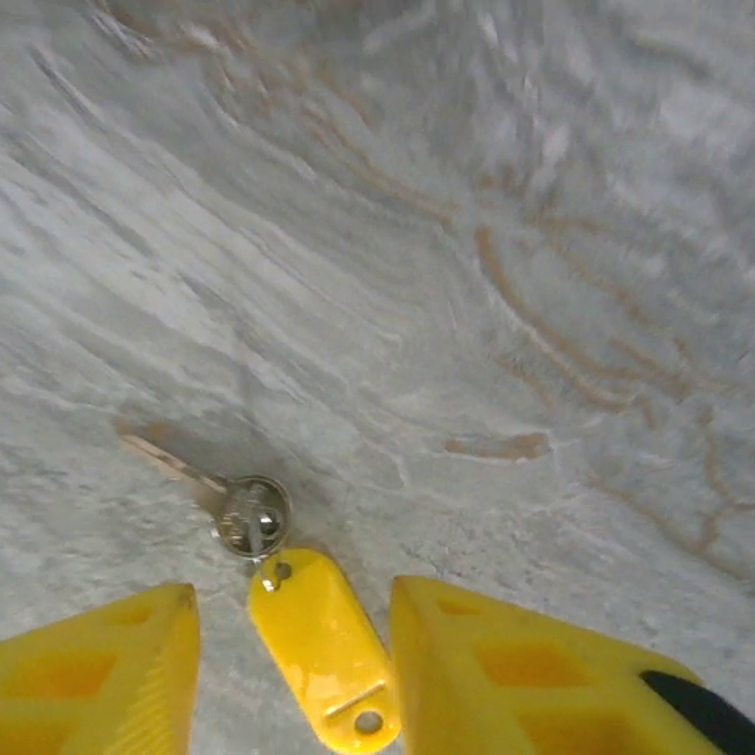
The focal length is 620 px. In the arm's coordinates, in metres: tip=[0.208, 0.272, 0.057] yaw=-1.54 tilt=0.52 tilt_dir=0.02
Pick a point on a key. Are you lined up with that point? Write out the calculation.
Key: at (252, 515)
Spot straight below the gripper: (293, 555)
Offset right in the image: about -0.009 m
Offset up in the image: about 0.008 m
Image right, in the arm's axes = (cos(yaw), sin(yaw)) = (cos(-1.54), sin(-1.54)) = (0.031, -1.000)
Image up, in the arm's axes = (-sin(yaw), cos(yaw)) = (1.000, 0.031)
Move = offset right * image right + offset up * image up = -0.009 * (0.031, -1.000) + 0.008 * (1.000, 0.031) = (0.008, 0.009) m
New position = tip + move = (0.208, 0.272) + (0.008, 0.009) = (0.216, 0.281) m
Distance to move = sqrt(0.008^2 + 0.009^2) = 0.012 m
Lined up (within 0.02 m)? 0.012 < 0.02, so yes
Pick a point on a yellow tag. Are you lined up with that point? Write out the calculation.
Yellow tag: at (326, 648)
Spot straight below the gripper: (293, 555)
Offset right in the image: about 0.006 m
Offset up in the image: about -0.020 m
Image right, in the arm's axes = (cos(yaw), sin(yaw)) = (cos(-1.54), sin(-1.54)) = (0.031, -1.000)
Image up, in the arm's axes = (-sin(yaw), cos(yaw)) = (1.000, 0.031)
Move = offset right * image right + offset up * image up = 0.006 * (0.031, -1.000) + (-0.020) * (1.000, 0.031) = (-0.020, -0.007) m
New position = tip + move = (0.208, 0.272) + (-0.020, -0.007) = (0.188, 0.265) m
Distance to move = sqrt((-0.020)^2 + (-0.007)^2) = 0.021 m
Lined up (within 0.02 m)? 0.021 >= 0.02, so no
